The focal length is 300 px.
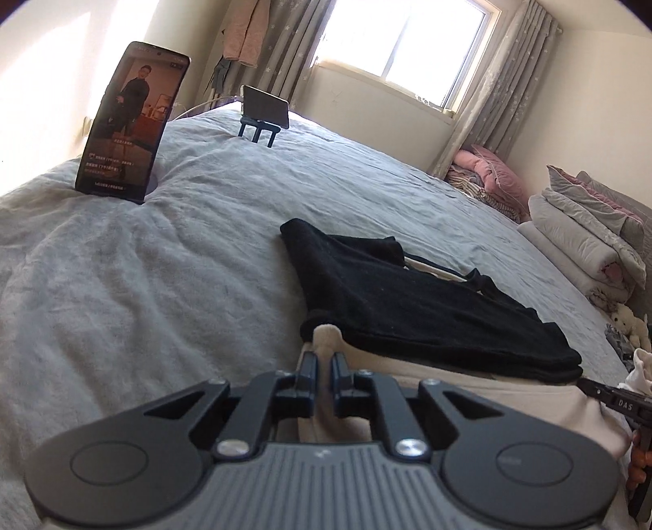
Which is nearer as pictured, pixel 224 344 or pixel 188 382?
pixel 188 382

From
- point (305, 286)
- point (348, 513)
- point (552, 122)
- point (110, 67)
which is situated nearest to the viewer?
point (348, 513)

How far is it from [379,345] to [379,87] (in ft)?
8.267

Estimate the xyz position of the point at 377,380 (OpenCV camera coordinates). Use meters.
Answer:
(0.019, 0.031, 0.096)

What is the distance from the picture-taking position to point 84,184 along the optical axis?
20.7cm

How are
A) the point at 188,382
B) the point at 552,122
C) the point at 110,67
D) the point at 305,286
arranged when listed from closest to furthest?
1. the point at 188,382
2. the point at 305,286
3. the point at 110,67
4. the point at 552,122

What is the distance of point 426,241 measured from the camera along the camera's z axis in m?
0.452

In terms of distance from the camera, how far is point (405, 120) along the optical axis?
7.194ft

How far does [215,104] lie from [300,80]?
2.156 feet

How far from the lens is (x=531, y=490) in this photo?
1.53 inches

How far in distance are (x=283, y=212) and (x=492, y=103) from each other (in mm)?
2667

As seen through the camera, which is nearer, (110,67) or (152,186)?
(152,186)

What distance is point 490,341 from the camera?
0.850 feet

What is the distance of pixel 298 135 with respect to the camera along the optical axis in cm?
87.3

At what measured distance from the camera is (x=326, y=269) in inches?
8.34

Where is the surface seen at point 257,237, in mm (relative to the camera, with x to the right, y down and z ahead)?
(-56, -44, 261)

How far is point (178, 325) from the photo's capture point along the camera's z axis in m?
0.150

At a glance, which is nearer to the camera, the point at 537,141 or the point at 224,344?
the point at 224,344

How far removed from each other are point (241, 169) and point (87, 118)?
3.601ft

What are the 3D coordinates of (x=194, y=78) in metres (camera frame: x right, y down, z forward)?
(-0.938, -1.550, 1.728)

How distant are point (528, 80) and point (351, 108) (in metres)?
1.725

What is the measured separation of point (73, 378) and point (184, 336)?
0.064 meters

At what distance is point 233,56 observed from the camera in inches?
60.33
